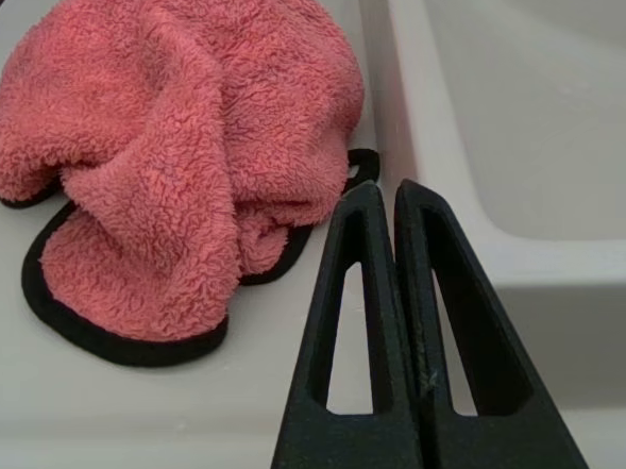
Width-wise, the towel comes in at 0.14 metres.
